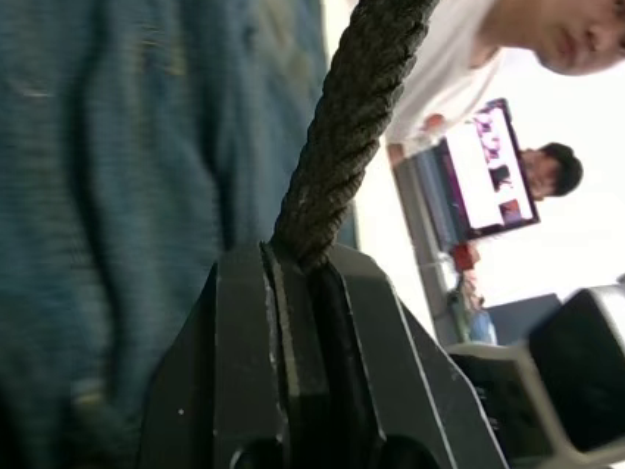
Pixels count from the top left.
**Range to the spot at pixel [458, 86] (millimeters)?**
1125 mm.

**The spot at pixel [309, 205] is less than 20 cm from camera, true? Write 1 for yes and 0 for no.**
1

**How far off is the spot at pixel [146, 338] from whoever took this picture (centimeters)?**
16.1 cm.

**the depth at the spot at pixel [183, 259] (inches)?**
7.5 in.

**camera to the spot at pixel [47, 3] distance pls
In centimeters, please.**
17.0 cm.

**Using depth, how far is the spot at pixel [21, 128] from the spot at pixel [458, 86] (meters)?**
1.070 m.

